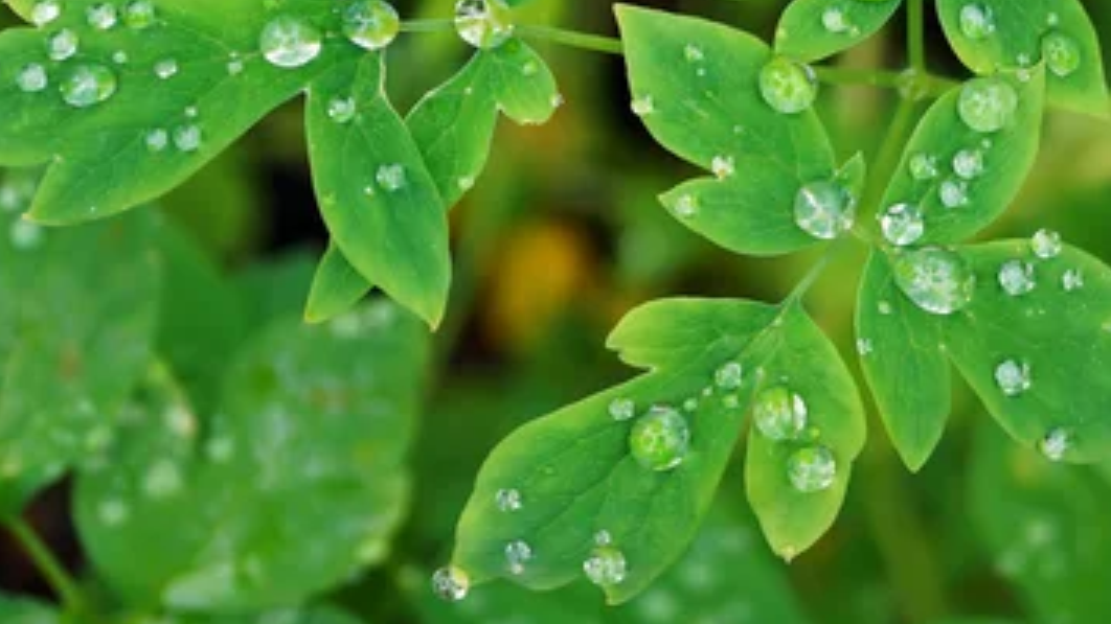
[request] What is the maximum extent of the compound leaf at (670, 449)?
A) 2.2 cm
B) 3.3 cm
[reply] A
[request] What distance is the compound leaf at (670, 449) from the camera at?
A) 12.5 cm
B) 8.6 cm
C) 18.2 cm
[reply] A
